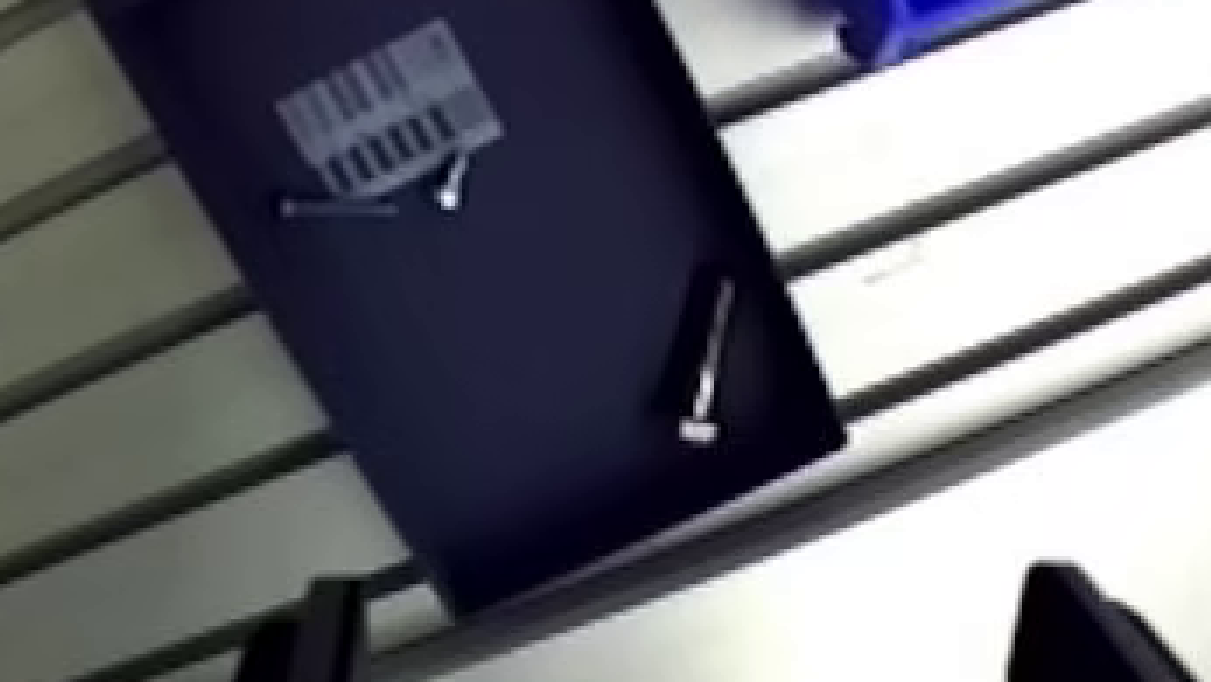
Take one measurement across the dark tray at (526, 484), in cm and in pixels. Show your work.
Physical span ≈ 13.0 cm
Edge pixels: (262, 308), (694, 84)
Span in pixels = √((694 - 262)² + (308 - 84)²) = 487 px
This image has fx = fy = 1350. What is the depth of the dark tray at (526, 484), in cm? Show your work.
Distance = focal length × physical span / span in pixels = 1350 × 13.0 / 487 = 36.0 cm
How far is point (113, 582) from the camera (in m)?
0.417
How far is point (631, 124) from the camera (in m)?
0.353
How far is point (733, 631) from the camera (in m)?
0.414
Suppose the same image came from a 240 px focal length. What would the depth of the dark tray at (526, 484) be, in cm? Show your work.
Distance = focal length × physical span / span in pixels = 240 × 13.0 / 487 = 6.4 cm
